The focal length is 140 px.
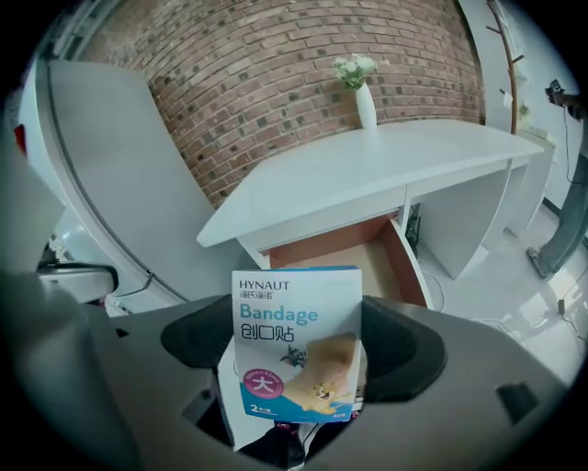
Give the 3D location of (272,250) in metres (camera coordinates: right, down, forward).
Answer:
(-0.044, 0.036, 0.310)

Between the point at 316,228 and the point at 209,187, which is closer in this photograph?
the point at 316,228

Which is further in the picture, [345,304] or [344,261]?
[344,261]

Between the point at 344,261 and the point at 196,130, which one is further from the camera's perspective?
the point at 196,130

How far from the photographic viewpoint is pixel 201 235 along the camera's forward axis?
7.39 inches

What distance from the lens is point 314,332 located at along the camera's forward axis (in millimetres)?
71

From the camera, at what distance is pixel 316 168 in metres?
0.241

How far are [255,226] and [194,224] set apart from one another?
0.556m

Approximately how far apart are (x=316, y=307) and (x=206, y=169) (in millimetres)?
858

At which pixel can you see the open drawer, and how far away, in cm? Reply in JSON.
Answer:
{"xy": [411, 262], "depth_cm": 21.0}

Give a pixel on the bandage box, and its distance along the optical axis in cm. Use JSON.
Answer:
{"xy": [296, 354], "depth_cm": 6.8}

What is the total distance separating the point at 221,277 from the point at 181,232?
0.926ft

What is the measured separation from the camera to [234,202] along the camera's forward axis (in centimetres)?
25.0

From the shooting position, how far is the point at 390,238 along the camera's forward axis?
0.274m

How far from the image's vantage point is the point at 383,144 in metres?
0.251

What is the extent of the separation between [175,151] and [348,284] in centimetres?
85.6

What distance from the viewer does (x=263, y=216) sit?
162 mm

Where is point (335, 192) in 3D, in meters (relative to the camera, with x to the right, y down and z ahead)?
(0.047, -0.045, 0.145)

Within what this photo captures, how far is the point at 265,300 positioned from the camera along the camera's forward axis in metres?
0.077
